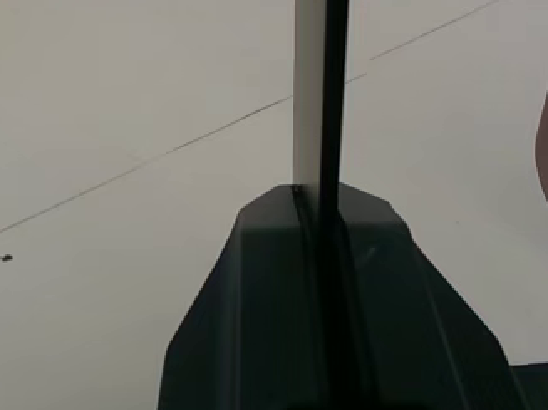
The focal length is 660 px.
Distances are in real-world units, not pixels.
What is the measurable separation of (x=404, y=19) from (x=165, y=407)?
288mm

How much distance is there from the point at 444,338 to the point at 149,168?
188mm

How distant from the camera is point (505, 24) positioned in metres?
0.31

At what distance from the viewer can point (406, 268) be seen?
0.234 feet

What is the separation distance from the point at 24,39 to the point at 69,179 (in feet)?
0.42

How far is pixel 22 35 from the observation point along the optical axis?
332mm

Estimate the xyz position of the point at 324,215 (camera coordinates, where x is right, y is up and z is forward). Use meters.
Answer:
(0.006, -0.001, 0.077)

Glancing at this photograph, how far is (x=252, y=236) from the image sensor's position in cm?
7.6

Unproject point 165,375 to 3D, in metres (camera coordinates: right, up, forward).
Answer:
(-0.011, -0.017, 0.067)

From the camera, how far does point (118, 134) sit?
10.21 inches

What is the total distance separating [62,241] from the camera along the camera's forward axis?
21.7cm

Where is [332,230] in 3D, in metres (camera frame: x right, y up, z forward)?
(0.007, -0.003, 0.077)

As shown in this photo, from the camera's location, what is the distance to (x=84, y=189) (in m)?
0.24

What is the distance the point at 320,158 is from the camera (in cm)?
7.5

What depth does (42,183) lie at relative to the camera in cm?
24.0
